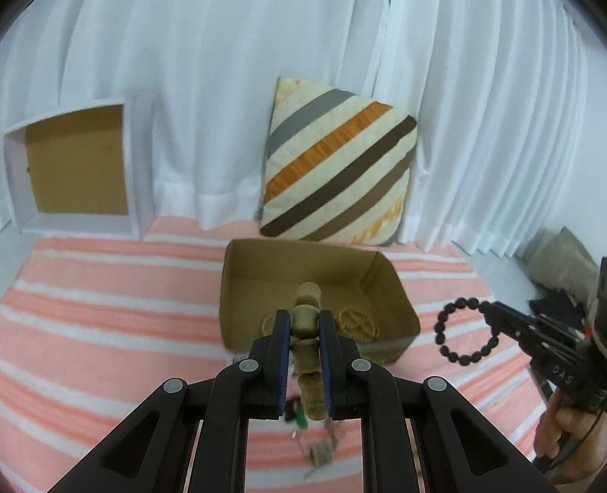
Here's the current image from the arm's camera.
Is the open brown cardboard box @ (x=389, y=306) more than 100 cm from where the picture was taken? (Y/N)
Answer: N
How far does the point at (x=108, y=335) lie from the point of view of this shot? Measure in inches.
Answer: 10.9 in
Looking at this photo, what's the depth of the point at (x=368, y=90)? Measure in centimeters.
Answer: 53.7 cm
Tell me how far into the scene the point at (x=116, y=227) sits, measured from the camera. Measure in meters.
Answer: 0.477 m
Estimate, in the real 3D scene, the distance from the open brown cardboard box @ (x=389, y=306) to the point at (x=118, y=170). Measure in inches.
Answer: 26.1 in
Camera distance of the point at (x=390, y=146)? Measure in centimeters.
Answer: 56.1 cm
